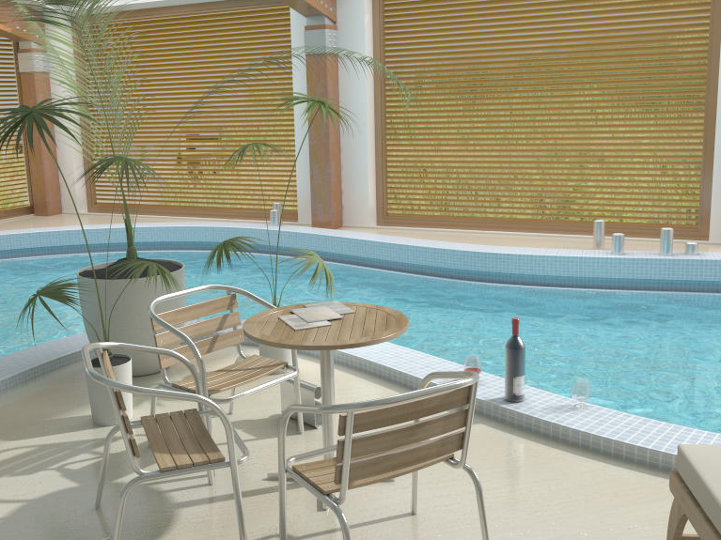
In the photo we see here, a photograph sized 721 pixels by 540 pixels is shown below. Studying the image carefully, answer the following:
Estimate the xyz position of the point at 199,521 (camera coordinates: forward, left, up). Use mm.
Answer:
(3316, 644, -1009)

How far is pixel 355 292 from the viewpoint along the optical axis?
328 inches

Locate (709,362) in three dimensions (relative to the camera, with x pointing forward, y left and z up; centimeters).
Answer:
(598, -245, -65)

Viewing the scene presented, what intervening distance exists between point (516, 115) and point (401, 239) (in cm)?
219

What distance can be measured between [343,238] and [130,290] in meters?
4.94

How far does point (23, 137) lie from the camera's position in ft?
42.3

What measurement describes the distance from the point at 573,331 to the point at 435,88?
4.66 m

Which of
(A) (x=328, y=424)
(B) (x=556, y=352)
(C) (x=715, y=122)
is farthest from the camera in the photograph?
(C) (x=715, y=122)

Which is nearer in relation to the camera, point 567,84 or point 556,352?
point 556,352

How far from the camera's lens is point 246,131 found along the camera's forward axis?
38.7ft

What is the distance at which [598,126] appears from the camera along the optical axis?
31.9ft

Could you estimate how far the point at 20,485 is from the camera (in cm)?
366

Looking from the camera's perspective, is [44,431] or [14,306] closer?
[44,431]

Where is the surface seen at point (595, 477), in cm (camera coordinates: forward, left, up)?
(366, -101, -90)

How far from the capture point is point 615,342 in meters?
6.49

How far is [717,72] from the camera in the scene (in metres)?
8.86

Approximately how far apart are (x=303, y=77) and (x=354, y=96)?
0.78 metres

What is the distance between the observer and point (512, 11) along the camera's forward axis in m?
9.85

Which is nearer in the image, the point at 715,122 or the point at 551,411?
the point at 551,411

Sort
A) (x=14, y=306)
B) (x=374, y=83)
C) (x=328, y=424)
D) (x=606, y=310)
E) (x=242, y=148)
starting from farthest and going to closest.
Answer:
(x=374, y=83)
(x=14, y=306)
(x=606, y=310)
(x=242, y=148)
(x=328, y=424)

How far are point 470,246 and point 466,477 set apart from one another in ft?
17.4

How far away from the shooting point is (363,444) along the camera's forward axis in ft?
8.78

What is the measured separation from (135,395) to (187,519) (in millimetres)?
1574
